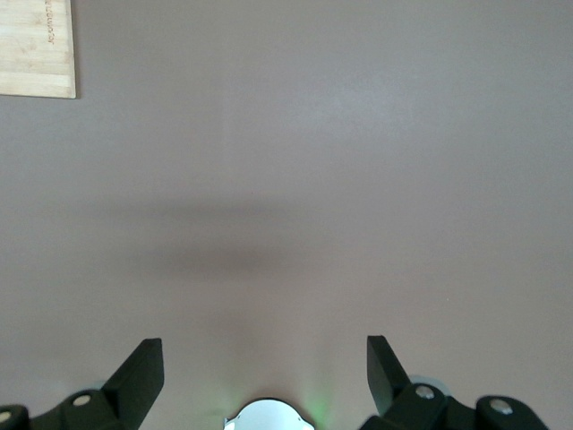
Query: The spot at (141, 70) — depth?
Result: I'd estimate 598 mm.
Query: Measure the straight-line distance from the spot at (446, 82) to the spot at (546, 33).
Result: roughly 171 mm
Query: How far off is the spot at (517, 38) from the spot at (379, 212)?
Result: approx 362 mm
Query: How far does the spot at (379, 212) lie from the point of view of this shot?
Result: I'd estimate 630 mm.
Query: I want to know how far the spot at (446, 82) is from the camera.
Result: 582 mm or so.
Query: I'd like to know the distance between the spot at (519, 261) and the spot at (141, 70).
Result: 763 mm or so.
Query: Camera distance of the spot at (517, 38)?
Result: It's roughly 564 mm from the lens.
Query: How far away does the spot at (132, 233) sit from the point where this was shot?
Result: 656 mm, roughly.
